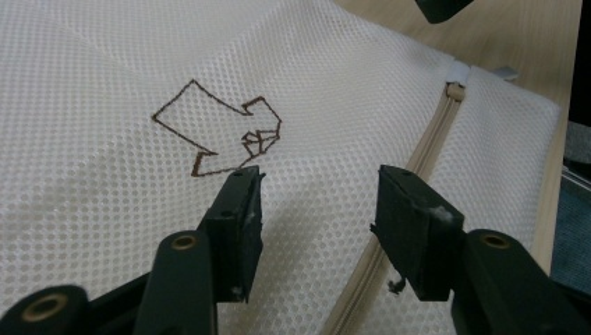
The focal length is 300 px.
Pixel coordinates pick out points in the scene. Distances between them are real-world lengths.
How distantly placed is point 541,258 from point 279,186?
0.142 meters

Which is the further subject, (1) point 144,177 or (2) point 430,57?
(2) point 430,57

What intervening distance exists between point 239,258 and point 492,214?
149mm

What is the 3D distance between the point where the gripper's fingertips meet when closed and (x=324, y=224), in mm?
36

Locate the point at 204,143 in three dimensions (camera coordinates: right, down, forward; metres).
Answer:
(-0.048, -0.013, 0.159)

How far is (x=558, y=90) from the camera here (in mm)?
241

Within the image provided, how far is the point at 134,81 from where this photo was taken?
0.171 m

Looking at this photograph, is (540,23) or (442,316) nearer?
(442,316)

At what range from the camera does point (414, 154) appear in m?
0.176

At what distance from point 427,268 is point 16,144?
0.179 metres

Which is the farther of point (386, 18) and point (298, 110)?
point (386, 18)

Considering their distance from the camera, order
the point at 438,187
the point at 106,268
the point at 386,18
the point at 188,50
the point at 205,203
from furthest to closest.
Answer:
the point at 386,18 → the point at 188,50 → the point at 438,187 → the point at 205,203 → the point at 106,268

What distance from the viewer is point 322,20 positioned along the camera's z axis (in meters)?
0.231

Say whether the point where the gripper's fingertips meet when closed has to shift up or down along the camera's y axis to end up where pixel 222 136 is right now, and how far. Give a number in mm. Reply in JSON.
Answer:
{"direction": "up", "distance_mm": 24}

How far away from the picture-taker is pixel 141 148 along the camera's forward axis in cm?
14.9

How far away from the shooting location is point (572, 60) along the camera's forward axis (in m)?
0.269

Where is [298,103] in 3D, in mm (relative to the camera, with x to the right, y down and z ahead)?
(2, -39, 184)

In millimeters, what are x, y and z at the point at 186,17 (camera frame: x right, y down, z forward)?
(-77, -105, 211)

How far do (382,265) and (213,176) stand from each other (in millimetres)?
92

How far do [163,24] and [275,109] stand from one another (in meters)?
0.102

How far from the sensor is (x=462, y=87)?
0.208 meters

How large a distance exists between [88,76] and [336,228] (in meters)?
0.160

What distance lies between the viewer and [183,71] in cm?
18.1

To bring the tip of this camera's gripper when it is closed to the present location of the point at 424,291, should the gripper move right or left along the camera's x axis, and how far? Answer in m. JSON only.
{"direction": "right", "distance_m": 0.023}

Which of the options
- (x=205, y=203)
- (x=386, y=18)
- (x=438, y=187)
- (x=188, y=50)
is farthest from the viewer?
(x=386, y=18)

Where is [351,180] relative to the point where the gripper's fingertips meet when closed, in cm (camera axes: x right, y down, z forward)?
(1.9, -0.1, 4.2)

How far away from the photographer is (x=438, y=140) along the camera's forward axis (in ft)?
0.598
